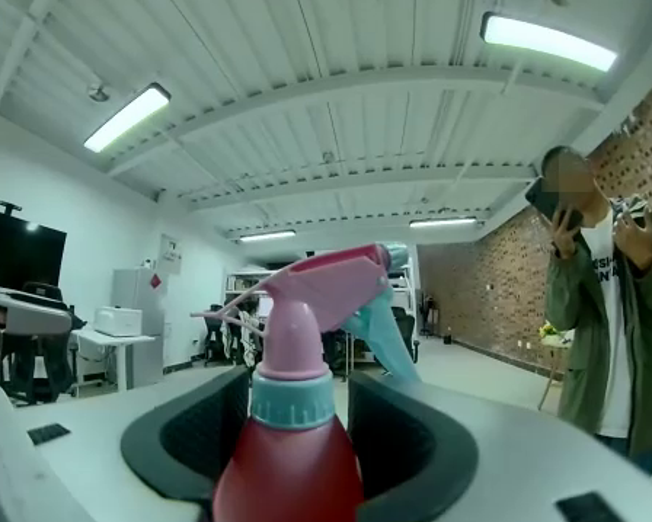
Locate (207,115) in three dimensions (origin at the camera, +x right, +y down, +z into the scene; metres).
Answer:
(-1.055, -1.348, 1.625)

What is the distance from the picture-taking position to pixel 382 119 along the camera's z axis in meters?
1.896

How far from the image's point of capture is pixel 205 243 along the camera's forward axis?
351.3 centimetres

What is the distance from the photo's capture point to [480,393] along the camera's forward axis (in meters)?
2.042

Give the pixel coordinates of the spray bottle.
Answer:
[284, 473]

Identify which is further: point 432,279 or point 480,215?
point 432,279

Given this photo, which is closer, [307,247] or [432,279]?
[307,247]

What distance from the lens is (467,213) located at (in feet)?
11.945

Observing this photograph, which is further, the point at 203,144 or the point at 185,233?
the point at 185,233

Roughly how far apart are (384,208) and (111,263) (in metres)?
4.034

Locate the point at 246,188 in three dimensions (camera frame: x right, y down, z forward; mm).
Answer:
(-1117, -1047, 2925)

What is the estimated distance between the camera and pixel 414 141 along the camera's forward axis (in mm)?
2171

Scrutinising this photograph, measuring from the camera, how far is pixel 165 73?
113.9 centimetres

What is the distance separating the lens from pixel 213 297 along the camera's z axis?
3.636 metres

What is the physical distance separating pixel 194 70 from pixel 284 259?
383.0 centimetres

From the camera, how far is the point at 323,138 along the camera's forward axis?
213.2cm

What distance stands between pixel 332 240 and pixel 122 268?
3471mm

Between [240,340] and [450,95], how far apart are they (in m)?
3.486
